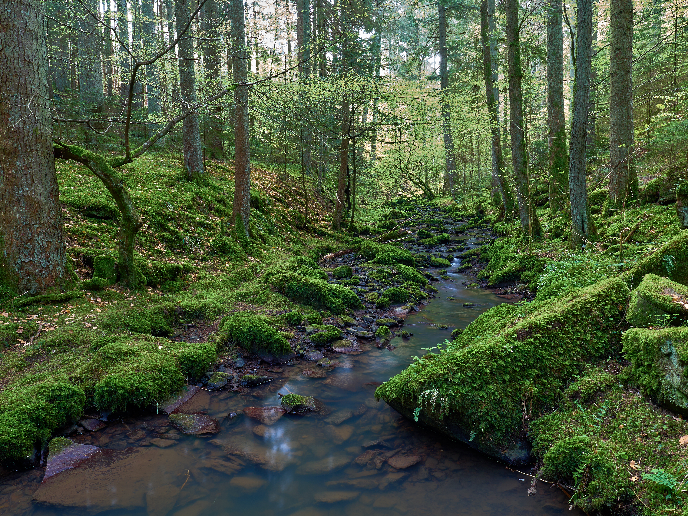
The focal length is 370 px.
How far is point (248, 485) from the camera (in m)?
3.617
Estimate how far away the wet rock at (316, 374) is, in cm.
551.6
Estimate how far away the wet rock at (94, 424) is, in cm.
402.0
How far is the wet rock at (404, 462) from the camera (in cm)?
369.1
